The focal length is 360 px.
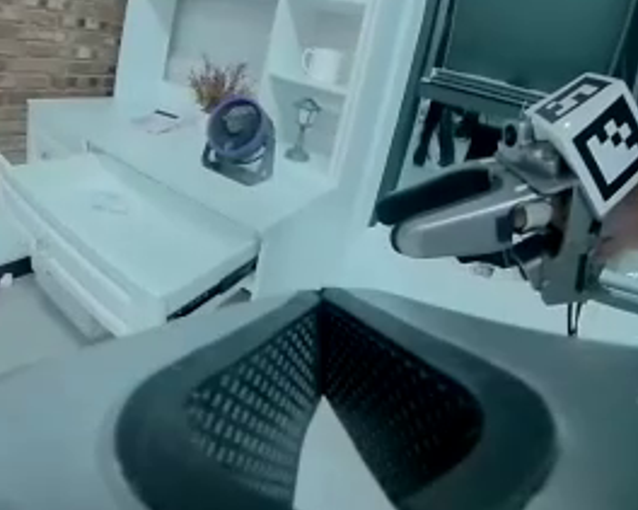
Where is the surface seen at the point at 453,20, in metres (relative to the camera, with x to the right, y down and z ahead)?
(0.588, -0.938, 1.252)

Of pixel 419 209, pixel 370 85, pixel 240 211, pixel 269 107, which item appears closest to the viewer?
pixel 419 209

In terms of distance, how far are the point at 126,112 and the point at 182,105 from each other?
253 millimetres

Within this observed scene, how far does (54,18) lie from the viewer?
0.94 m

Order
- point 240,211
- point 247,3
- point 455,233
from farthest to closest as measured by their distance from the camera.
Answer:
point 247,3 > point 240,211 > point 455,233

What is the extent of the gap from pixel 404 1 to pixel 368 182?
66.9 cm

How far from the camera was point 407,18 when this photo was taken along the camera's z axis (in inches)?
39.92

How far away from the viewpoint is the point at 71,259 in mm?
574

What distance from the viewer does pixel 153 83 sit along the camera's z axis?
1.36 meters

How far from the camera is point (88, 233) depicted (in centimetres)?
72.1

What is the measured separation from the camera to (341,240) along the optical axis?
130.4 centimetres

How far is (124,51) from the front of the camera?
1.15 metres

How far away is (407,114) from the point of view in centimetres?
138.3

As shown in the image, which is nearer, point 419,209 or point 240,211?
point 419,209

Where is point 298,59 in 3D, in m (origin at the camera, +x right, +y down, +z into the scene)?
(-0.063, -0.597, 1.009)

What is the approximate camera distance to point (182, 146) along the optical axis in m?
0.98

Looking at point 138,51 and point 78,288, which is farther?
point 138,51

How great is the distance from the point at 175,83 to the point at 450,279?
4.674 feet

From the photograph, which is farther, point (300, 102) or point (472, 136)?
point (472, 136)

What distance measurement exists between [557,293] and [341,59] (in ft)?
2.87

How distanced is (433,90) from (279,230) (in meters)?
0.98

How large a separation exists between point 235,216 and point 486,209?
22.46 inches

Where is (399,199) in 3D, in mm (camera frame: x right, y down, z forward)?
(66, -43, 294)
